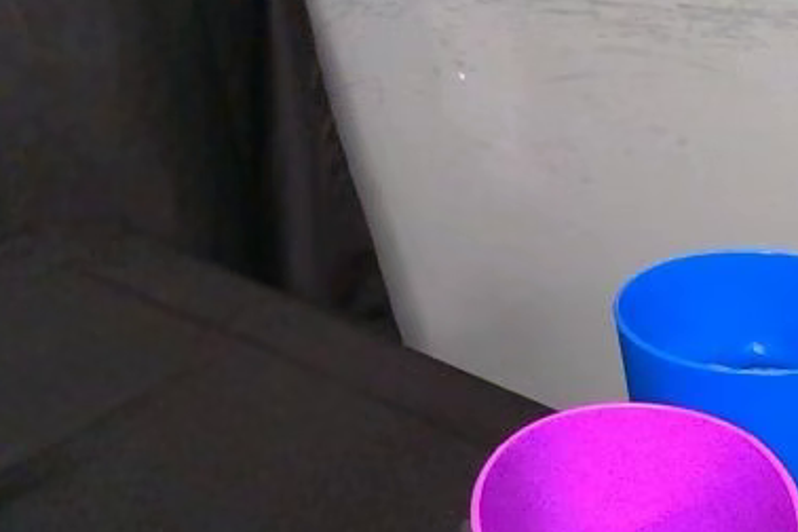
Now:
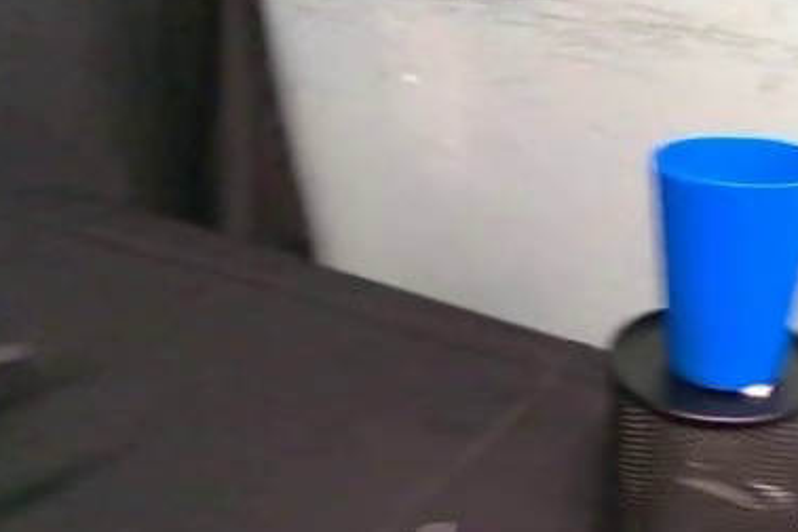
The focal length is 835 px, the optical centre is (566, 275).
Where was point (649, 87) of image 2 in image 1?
[720, 83]
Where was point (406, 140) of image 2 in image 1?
[463, 142]
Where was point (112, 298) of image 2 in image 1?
[114, 365]
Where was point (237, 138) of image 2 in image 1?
[290, 146]
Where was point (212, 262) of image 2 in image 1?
[225, 315]
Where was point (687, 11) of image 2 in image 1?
out of view
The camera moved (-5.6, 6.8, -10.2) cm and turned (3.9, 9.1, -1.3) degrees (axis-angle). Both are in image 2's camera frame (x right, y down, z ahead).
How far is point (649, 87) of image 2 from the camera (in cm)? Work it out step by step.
Match in image 1: (720, 83)
Lens distortion: small
With the camera's turn undone = (720, 83) rotated by (-3.9, -9.1, 1.3) degrees = (588, 147)
Parallax in x = 588 − 649 = -61 px
Pixels from centre = 588 − 566 = 22 px
Depth = (focal length × move right − pixels from centre × move ahead) / parallax = (835 × (-5.6) − 22 × (-10.2)) / (-61) = (-4676 − (-224.4)) / (-61) = -4451.6 / (-61) = 73.0 cm
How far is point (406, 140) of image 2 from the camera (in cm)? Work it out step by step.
Match in image 1: (463, 142)
Lens distortion: small
With the camera's turn undone = (463, 142) rotated by (-3.9, -9.1, 1.3) degrees = (329, 193)
Parallax in x = 329 − 406 = -77 px
Pixels from centre = 329 − 566 = -237 px
Depth = (focal length × move right − pixels from centre × move ahead) / parallax = (835 × (-5.6) − (-237) × (-10.2)) / (-77) = (-4676 − 2417.4) / (-77) = -7093.4 / (-77) = 92.1 cm
